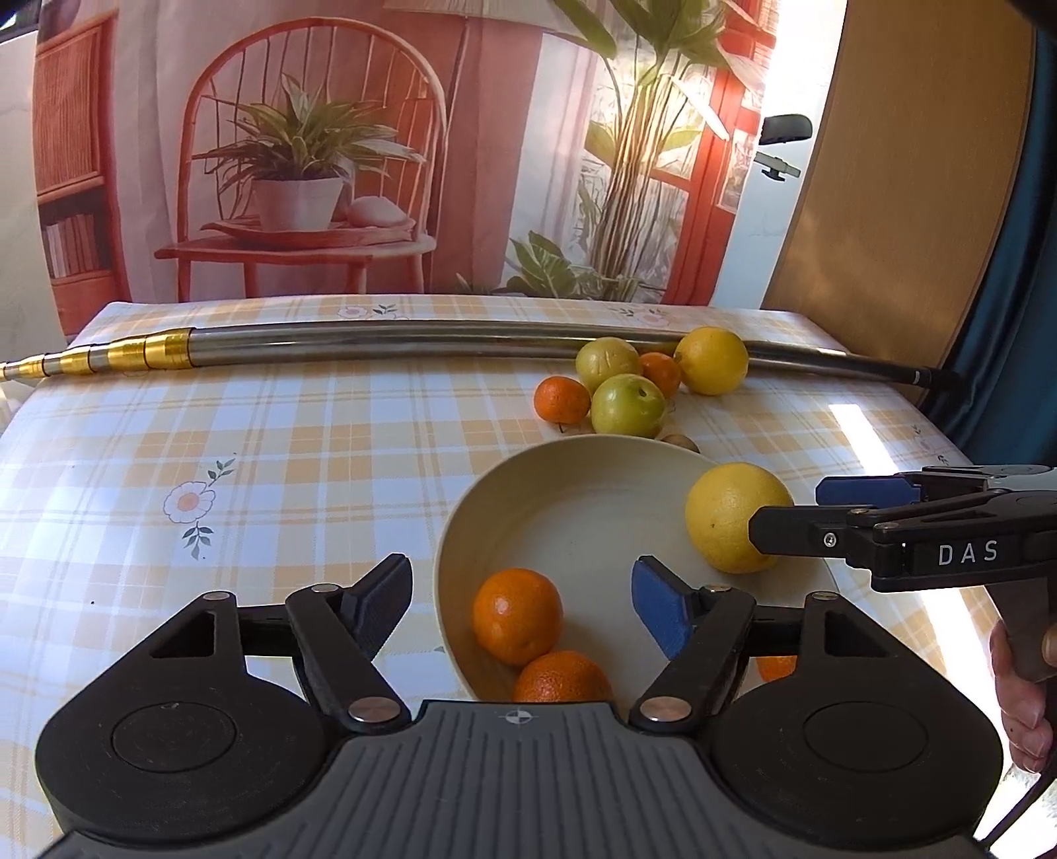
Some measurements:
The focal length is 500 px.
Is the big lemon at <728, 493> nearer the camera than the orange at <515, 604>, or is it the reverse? orange
